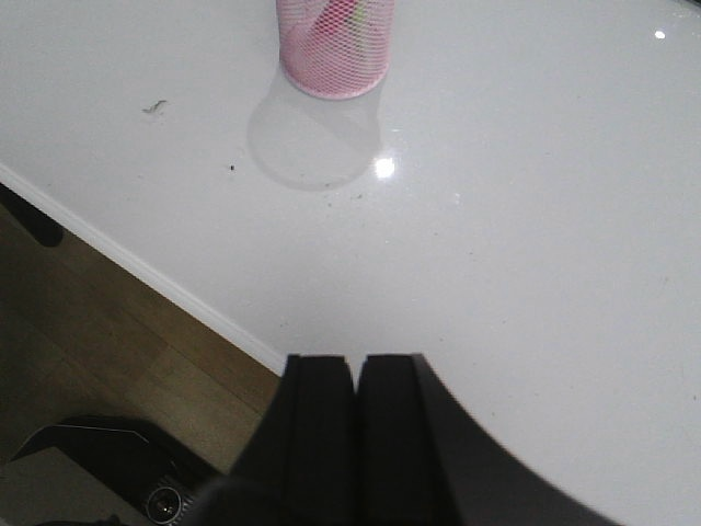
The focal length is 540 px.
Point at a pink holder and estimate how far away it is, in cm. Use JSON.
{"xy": [334, 41], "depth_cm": 34.0}
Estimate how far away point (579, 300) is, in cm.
33.3
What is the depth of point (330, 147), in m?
0.373
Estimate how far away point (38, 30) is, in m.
0.405
